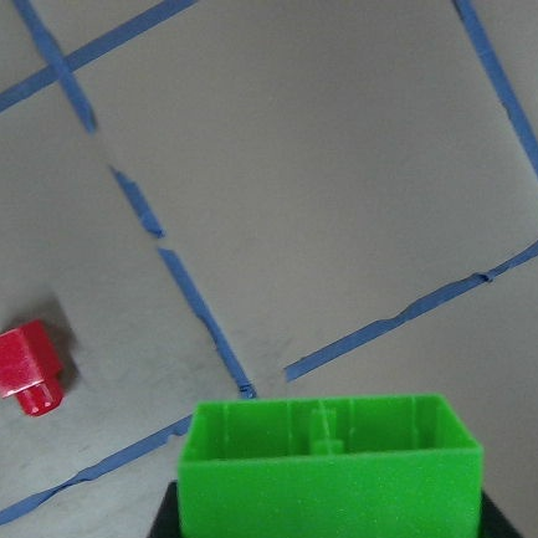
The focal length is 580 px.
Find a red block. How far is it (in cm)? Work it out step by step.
Position in the image: (21, 360)
Edge pixels: (7, 332), (44, 412)
Span in the image = √((44 - 7)² + (412 - 332)²) = 88 px
Real span ≈ 5.6 cm
Depth = focal length × real span / span in the image = 580 × 5.6 / 88 = 36.9 cm
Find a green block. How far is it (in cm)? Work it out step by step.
Position in the image: (331, 496)
Edge pixels: (179, 495), (480, 495)
Span in the image = 480 - 179 = 301 px
Real span ≈ 6.2 cm
Depth = focal length × real span / span in the image = 580 × 6.2 / 301 = 11.9 cm
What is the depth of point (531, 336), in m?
0.383
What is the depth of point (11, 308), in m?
0.378
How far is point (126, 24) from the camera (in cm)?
35.2
